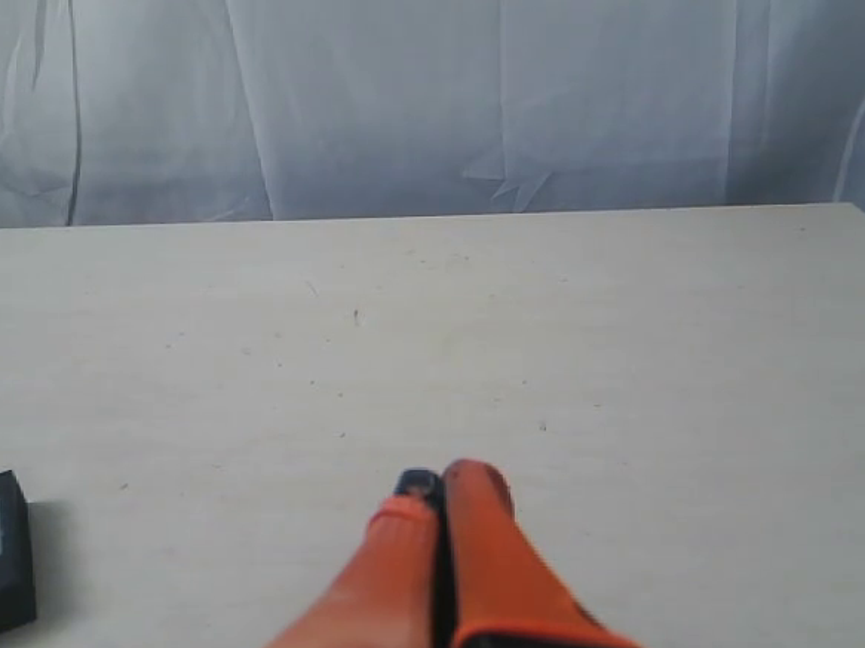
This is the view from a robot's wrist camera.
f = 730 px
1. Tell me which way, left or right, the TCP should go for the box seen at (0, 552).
Left, I think.
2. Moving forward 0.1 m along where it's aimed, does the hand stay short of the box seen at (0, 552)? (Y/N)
Y
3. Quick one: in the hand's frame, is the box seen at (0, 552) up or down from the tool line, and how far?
You'd move 0.131 m down.
